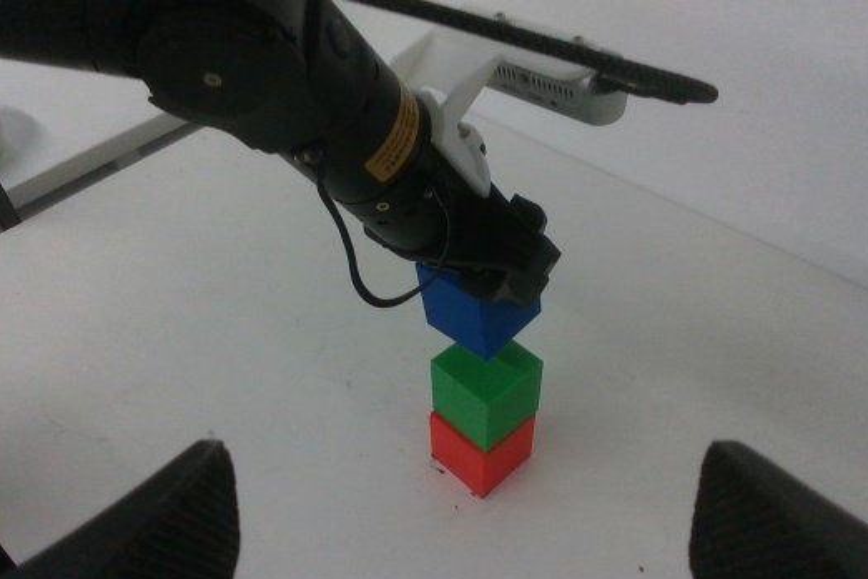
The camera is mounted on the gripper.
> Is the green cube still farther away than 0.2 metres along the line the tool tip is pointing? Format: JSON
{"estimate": true}
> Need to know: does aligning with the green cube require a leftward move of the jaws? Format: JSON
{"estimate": false}
